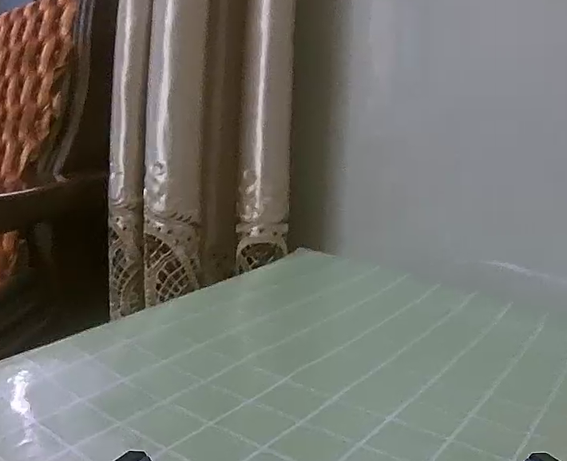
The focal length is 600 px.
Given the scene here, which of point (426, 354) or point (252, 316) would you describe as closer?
point (426, 354)

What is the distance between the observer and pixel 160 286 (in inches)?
24.90

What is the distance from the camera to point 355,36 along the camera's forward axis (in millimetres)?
627

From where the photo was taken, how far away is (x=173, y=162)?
2.021ft

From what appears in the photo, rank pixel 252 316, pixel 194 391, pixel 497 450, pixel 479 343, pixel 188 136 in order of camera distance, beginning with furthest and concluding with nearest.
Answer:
pixel 188 136 > pixel 252 316 > pixel 479 343 > pixel 194 391 > pixel 497 450

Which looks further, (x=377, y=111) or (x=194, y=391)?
(x=377, y=111)

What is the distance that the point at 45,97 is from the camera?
735mm

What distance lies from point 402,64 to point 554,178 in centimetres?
19.7

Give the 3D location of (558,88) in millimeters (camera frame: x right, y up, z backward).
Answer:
(249, 139, -500)

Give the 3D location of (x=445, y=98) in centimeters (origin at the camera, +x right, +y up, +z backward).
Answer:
(15.9, 13.6, -57.5)

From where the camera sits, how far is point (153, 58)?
60.3 cm

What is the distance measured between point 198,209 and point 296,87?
182mm

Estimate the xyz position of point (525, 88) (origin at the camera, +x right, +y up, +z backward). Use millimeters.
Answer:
(223, 140, -521)

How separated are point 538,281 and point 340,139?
264 mm

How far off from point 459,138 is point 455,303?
0.568 feet

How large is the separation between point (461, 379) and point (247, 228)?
353 mm

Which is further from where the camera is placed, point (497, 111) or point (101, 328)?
point (497, 111)

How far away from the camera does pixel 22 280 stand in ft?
2.321

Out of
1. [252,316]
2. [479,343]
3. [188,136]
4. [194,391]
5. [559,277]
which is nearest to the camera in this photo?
[194,391]

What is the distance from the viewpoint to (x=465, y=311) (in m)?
0.479

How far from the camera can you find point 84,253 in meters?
0.711

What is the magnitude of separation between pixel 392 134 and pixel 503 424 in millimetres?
379

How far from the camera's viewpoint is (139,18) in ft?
1.991
